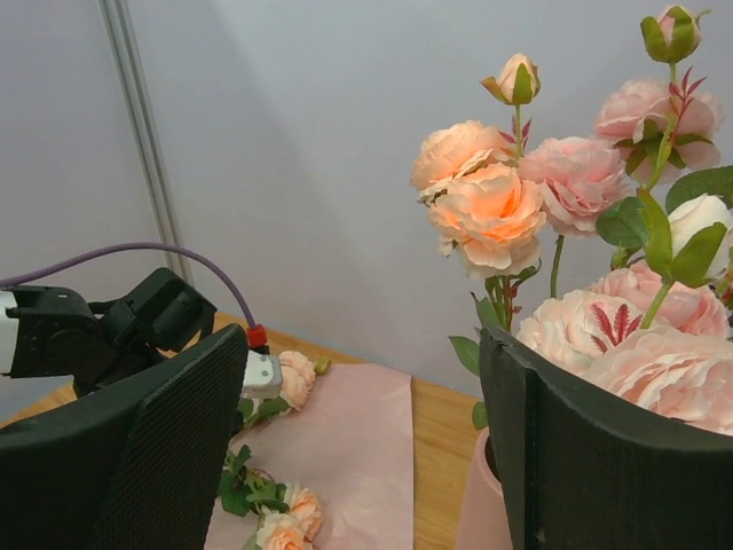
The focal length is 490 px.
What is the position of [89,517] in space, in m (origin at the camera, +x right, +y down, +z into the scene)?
(-0.039, 0.034, 0.070)

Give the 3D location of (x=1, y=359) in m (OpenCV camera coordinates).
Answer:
(-0.285, 0.066, 0.392)

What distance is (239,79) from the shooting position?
0.768 m

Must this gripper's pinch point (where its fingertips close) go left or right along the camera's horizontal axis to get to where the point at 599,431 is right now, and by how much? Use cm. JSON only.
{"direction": "right", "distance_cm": 3.4}

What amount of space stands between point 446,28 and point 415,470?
1.822ft

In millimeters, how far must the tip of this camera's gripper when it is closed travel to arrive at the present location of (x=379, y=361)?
713

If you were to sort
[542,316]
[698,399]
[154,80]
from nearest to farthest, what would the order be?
[698,399], [542,316], [154,80]

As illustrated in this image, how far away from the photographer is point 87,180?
0.861 meters

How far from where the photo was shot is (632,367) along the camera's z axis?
0.170 metres

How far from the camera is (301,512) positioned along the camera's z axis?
547 mm

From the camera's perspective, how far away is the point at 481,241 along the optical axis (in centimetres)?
29.1

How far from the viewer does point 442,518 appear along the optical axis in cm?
58.4

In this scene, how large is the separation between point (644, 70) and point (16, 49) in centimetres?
84.5

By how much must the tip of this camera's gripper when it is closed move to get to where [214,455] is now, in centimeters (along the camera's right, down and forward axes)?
(-3.6, 2.5, -2.9)

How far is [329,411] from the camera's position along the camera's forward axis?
2.479ft

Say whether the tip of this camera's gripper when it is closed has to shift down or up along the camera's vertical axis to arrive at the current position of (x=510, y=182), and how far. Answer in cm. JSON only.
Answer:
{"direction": "up", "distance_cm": 7.3}

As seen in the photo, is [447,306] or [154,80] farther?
[154,80]

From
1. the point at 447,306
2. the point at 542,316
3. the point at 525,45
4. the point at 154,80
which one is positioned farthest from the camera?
the point at 154,80

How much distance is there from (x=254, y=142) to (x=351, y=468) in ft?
1.704

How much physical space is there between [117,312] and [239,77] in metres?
0.459

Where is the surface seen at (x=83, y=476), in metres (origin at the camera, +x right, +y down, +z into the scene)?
(-0.039, 0.028, 0.069)

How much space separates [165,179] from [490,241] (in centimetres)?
83.6

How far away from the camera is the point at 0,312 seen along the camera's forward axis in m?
0.388

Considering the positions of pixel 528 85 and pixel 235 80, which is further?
pixel 235 80

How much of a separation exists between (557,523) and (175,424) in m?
0.073

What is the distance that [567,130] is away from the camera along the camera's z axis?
0.546 meters

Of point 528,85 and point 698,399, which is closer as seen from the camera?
point 698,399
